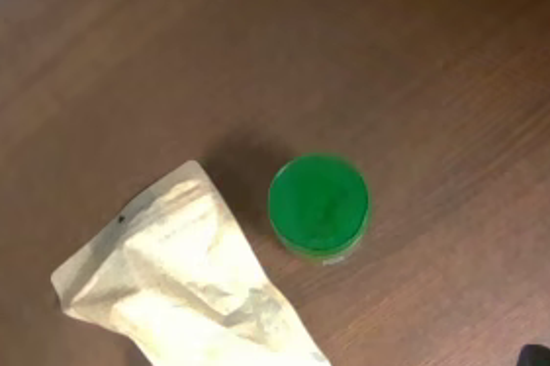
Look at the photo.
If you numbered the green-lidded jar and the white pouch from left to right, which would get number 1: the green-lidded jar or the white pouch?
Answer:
The white pouch
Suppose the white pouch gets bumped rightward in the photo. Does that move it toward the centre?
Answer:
Yes
